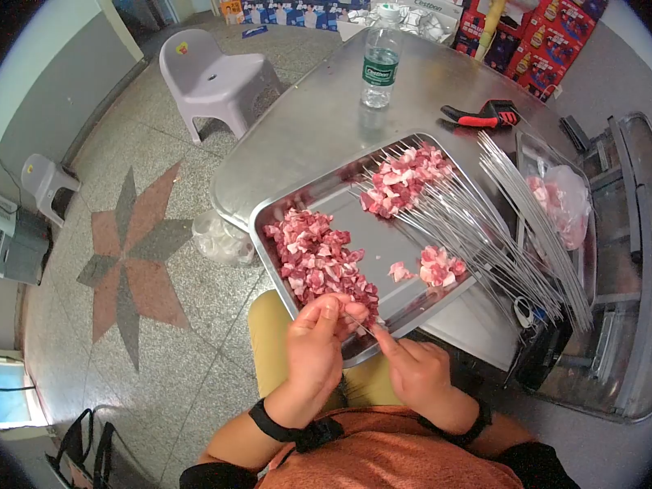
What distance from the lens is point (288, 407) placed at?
0.221 m

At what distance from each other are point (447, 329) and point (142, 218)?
51.84 inches

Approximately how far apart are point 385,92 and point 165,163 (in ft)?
3.934

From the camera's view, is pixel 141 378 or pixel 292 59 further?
pixel 292 59

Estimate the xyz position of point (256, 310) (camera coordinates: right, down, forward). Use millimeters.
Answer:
(-143, 132, 483)

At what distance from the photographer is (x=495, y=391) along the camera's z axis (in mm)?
299

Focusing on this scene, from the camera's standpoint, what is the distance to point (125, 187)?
3.639 feet

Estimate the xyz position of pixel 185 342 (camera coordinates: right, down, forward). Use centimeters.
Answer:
(-58.7, 40.1, 85.9)

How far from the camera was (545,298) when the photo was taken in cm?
27.1

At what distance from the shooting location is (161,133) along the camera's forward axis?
117.3 centimetres

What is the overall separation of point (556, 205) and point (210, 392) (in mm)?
1225

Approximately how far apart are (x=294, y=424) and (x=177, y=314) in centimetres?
87.8

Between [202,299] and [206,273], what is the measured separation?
0.353ft

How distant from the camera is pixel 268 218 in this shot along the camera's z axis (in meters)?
0.397

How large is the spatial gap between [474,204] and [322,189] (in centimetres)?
25.4

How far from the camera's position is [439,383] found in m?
0.218

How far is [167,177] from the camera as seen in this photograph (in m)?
1.074

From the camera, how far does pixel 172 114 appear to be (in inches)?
47.37

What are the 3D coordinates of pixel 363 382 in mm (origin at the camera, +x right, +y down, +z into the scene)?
(64, 244, 390)
